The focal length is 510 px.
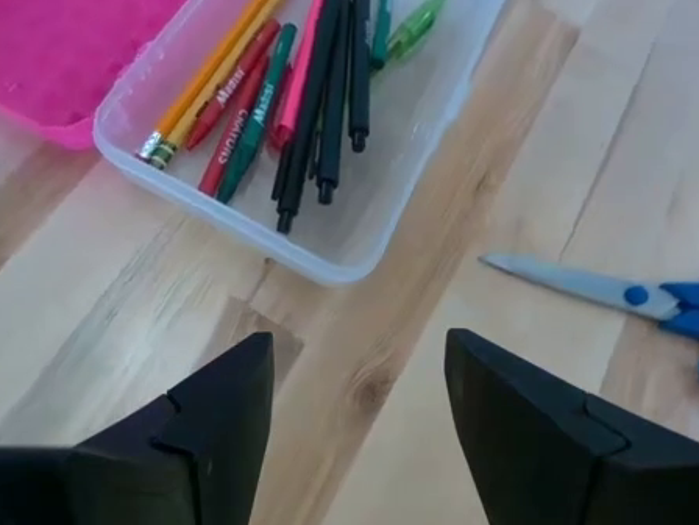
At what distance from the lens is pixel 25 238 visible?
0.711 ft

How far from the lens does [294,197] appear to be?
231mm

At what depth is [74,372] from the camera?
0.668ft

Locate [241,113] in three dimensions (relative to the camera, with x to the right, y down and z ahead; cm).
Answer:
(-5.3, -7.3, 24.4)

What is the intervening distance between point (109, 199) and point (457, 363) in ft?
0.64

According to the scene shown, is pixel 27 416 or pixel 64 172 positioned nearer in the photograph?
pixel 27 416

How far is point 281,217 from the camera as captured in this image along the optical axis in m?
0.23

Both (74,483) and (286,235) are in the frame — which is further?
(286,235)

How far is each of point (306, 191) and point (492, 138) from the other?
111 mm

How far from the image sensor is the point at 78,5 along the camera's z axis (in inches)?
10.10

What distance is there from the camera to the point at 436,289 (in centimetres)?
24.8

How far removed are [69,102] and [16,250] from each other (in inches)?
3.05

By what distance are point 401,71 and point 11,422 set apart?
9.98 inches

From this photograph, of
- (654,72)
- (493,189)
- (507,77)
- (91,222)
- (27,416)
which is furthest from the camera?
(654,72)

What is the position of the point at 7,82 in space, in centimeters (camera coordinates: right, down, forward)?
(-16.7, -8.8, 23.5)

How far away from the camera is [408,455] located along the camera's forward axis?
0.722 feet

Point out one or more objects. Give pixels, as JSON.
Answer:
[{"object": "clear supply box", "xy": [353, 216]}]

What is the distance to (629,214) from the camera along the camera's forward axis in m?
0.28
